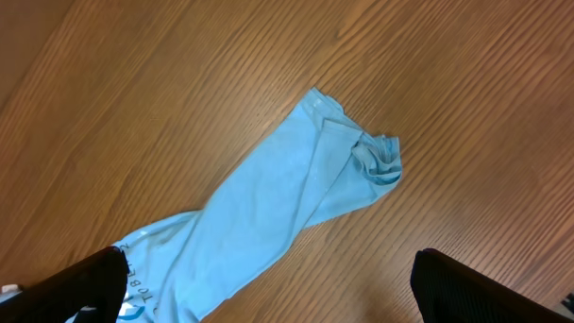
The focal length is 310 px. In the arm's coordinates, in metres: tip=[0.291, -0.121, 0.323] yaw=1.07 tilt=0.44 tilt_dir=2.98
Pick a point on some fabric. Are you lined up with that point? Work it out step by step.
Fabric: pixel (321, 170)
Where the gripper would land: (307, 175)
Offset right in the picture ≈ 0.018 m
Offset up in the picture ≈ 0.006 m
Picture right, in the arm's axes = (cos(yaw), sin(yaw)) = (cos(1.07), sin(1.07)) = (0.480, 0.877)
Picture up, in the arm's axes = (-sin(yaw), cos(yaw)) = (-0.877, 0.480)
Move = offset right * picture right + offset up * picture up = 0.018 * (0.480, 0.877) + 0.006 * (-0.877, 0.480) = (0.003, 0.019) m
Target = tip + move = (0.291, -0.121) + (0.003, 0.019) = (0.294, -0.102) m
Length of the move = sqrt(0.003^2 + 0.019^2) = 0.019 m
Lined up (within 0.02 m)? 0.019 < 0.02, so yes
